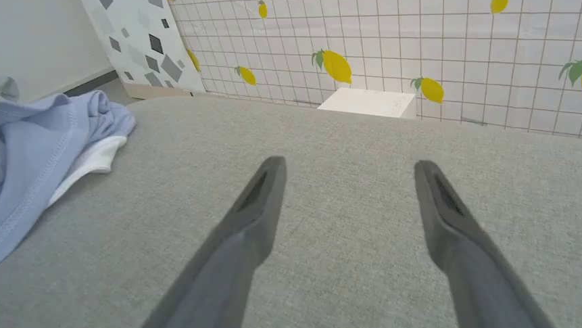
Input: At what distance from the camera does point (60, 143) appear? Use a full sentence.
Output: The camera's distance to point (60, 143) comes out to 30.3 cm.
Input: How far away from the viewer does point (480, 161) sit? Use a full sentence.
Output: Looking through the camera, point (480, 161) is about 22.5 cm away.
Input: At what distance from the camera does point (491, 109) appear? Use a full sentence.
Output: Along the camera's viewing axis, point (491, 109) is 70.8 cm out.
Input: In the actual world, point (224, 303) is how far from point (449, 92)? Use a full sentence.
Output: The distance from point (224, 303) to point (449, 92) is 79.8 cm.
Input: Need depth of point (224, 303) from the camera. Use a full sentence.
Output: In this image, the depth of point (224, 303) is roughly 7.0 cm.
